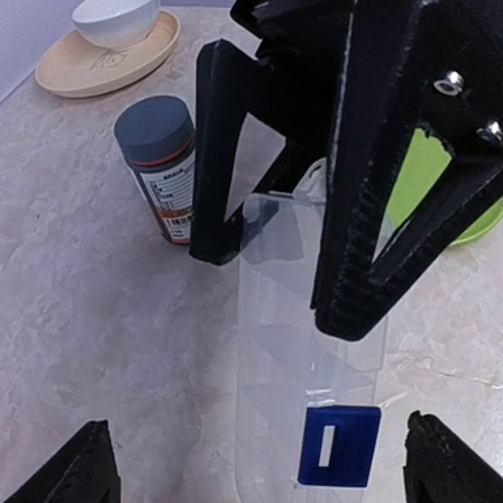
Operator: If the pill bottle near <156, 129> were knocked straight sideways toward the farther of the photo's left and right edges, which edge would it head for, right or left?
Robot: Right
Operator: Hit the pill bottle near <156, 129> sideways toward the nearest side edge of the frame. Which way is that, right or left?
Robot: Left
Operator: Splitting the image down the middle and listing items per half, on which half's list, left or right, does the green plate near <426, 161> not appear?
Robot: Left
